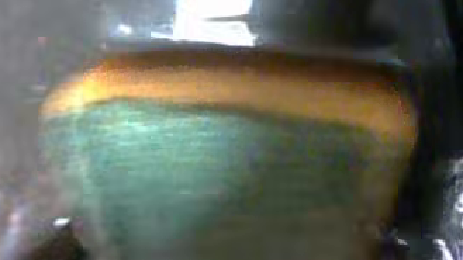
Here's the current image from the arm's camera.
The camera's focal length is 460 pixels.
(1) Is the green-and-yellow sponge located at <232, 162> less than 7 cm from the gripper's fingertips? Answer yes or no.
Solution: yes
